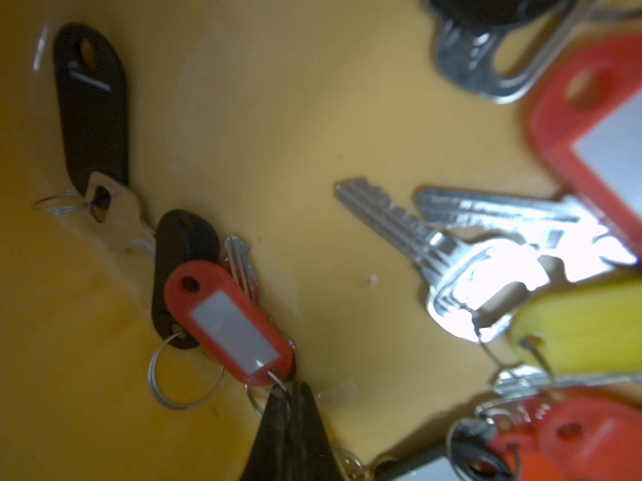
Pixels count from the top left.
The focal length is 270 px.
The longest visible dimension of the red-tagged key at (x=212, y=309) is 4.3 cm.
The estimated depth of the red-tagged key at (x=212, y=309) from the camera is 8.4 cm.
